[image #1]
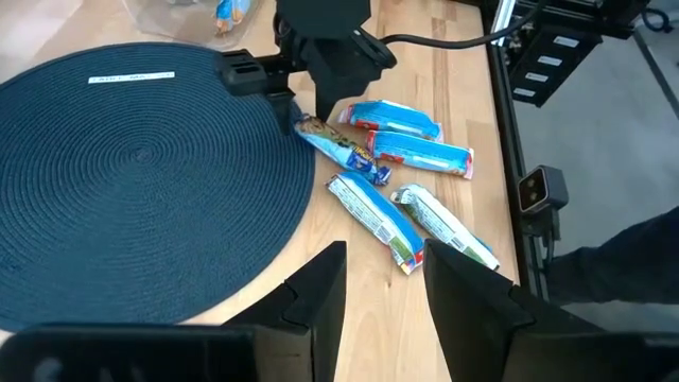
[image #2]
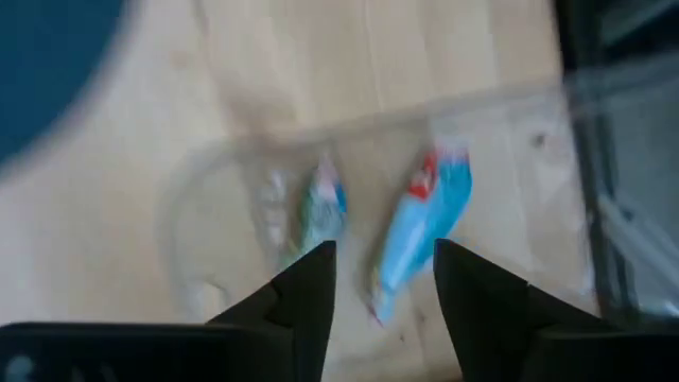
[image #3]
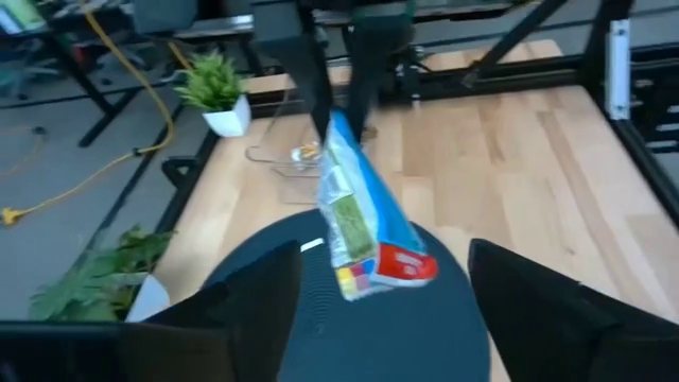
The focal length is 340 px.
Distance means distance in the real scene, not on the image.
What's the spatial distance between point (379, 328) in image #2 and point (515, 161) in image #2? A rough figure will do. 15 cm
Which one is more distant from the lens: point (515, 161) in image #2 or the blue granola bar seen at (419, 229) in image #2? point (515, 161) in image #2
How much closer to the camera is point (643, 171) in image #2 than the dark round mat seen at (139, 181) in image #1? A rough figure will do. 11 cm
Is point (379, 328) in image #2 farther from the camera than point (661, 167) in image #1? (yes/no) no
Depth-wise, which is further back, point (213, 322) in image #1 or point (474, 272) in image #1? point (213, 322) in image #1
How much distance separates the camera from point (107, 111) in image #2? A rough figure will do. 21 cm
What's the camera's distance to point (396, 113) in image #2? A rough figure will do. 23 cm
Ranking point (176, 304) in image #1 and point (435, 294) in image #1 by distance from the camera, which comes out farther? point (176, 304) in image #1
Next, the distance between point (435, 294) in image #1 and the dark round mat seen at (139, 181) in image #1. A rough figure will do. 36 cm
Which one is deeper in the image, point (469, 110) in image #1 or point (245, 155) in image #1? point (469, 110) in image #1
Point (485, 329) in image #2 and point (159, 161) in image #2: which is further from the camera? point (159, 161) in image #2
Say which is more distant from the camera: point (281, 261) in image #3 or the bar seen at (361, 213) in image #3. the bar seen at (361, 213) in image #3
